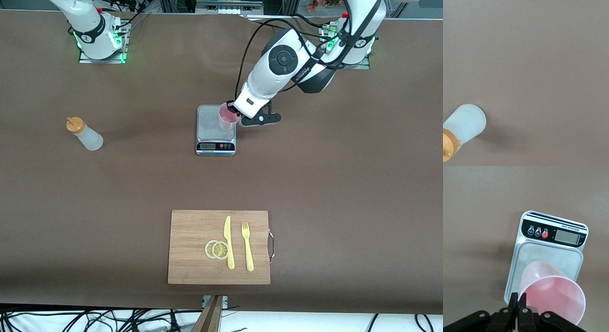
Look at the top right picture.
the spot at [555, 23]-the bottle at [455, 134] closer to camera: The bottle at [455, 134]
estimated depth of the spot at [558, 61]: 20.5 in
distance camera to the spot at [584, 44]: 20.1 in
